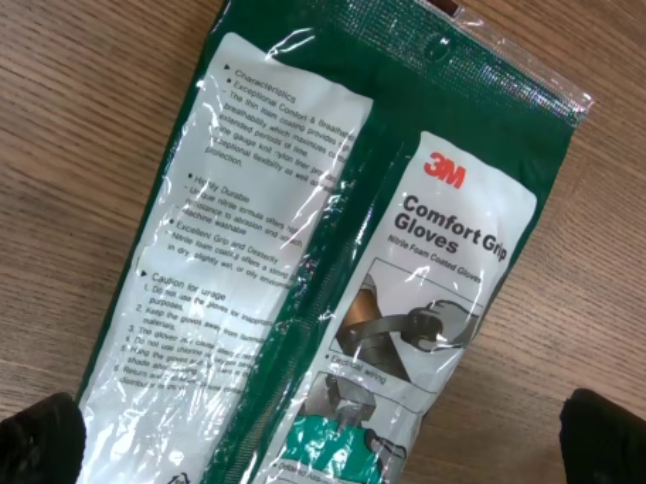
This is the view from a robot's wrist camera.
**Question:** Is the green packet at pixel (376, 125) less than 9 inches from where the fingers end?
(a) Yes
(b) No
**Answer:** a

